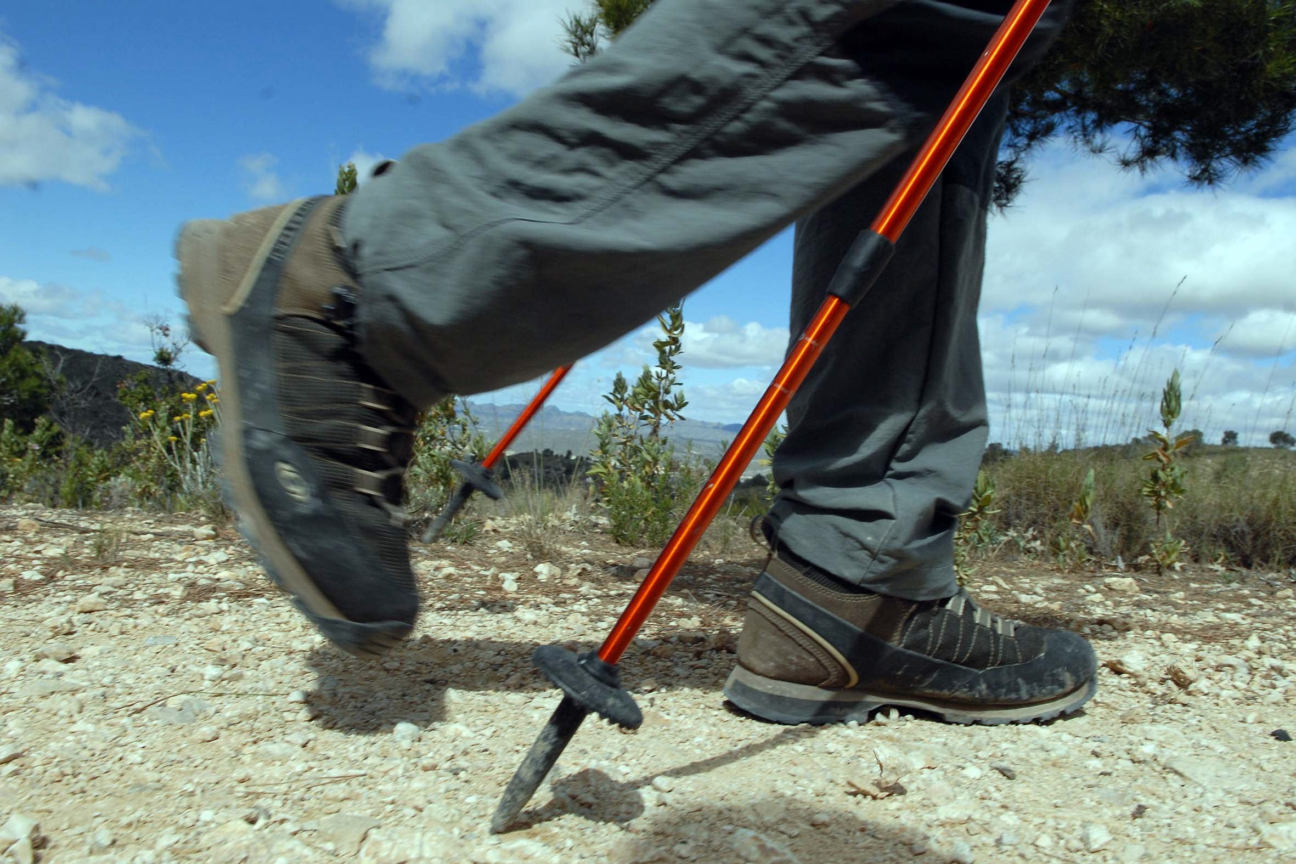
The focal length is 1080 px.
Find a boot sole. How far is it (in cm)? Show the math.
Location: (234, 457)
Edges: (187, 224), (342, 648)
Span in the image = sqrt((342 - 187)^2 + (648 - 224)^2) = 451 px
True span: about 31.1 cm
Depth = focal length * true span / span in the image = 1080 * 31.1 / 451 = 74.5 cm
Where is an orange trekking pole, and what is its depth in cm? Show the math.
Location: (482, 468)
Edges: (425, 542), (569, 363)
Span in the image = sqrt((569 - 425)^2 + (542 - 363)^2) = 230 px
True span: about 23.2 cm
Depth = focal length * true span / span in the image = 1080 * 23.2 / 230 = 108.9 cm
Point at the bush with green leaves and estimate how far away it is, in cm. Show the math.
Location: (646, 449)
Edges: (635, 544), (669, 309)
Span in the image = sqrt((669 - 635)^2 + (544 - 309)^2) = 237 px
True span: about 42.4 cm
Depth = focal length * true span / span in the image = 1080 * 42.4 / 237 = 193.2 cm
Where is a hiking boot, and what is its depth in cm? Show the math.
Location: (303, 418)
Edges: (249, 213), (370, 656)
Span in the image = sqrt((370 - 249)^2 + (656 - 213)^2) = 459 px
True span: about 31.5 cm
Depth = focal length * true span / span in the image = 1080 * 31.5 / 459 = 74.1 cm
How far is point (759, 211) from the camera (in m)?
0.73
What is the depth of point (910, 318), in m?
0.91
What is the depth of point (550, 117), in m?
0.71
